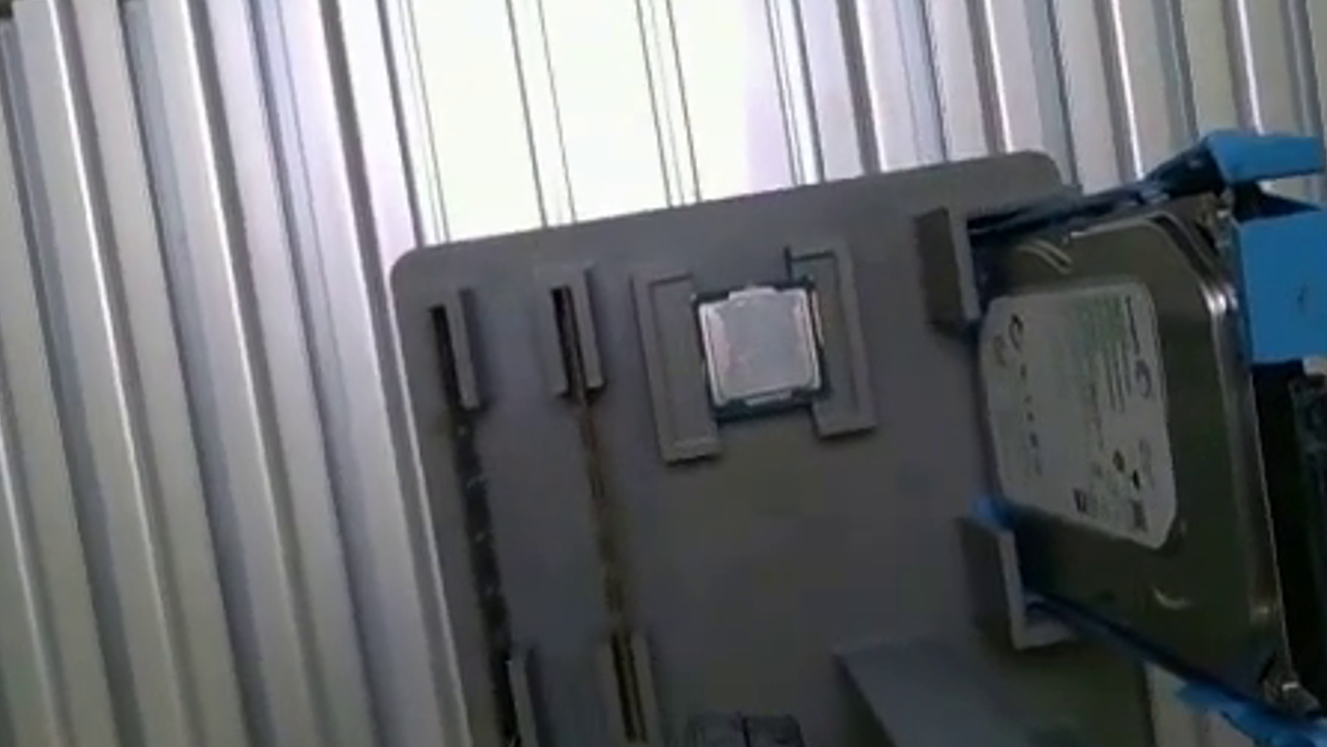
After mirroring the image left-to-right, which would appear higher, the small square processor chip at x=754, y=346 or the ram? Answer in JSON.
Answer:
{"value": "the small square processor chip"}
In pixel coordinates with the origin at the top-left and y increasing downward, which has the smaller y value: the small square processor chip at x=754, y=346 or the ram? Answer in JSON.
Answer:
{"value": "the small square processor chip"}
